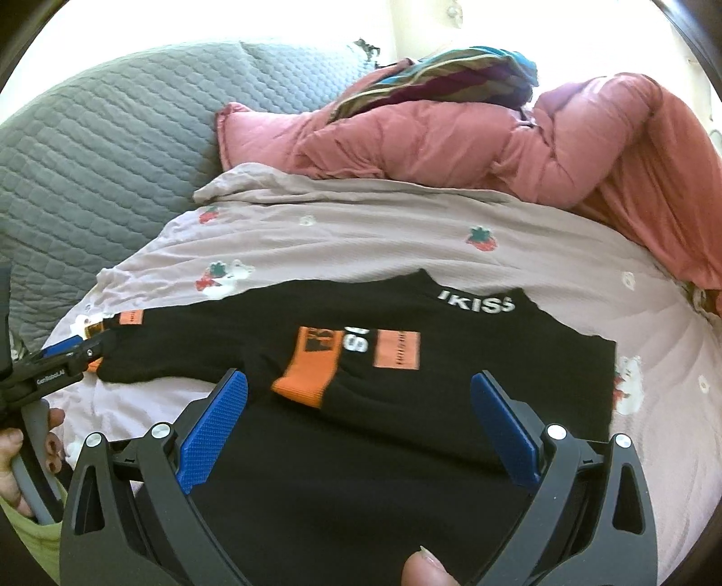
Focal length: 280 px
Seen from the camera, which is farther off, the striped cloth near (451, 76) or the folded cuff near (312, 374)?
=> the striped cloth
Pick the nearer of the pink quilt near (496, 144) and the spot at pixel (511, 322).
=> That would be the spot at pixel (511, 322).
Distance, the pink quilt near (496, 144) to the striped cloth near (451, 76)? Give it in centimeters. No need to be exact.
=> Straight line: 19 cm.
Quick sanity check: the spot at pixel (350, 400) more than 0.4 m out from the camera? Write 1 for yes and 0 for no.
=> 0
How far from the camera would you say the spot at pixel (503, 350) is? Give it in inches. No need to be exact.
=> About 10 in from the camera.
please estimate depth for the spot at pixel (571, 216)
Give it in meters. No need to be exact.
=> Close to 0.38 m.
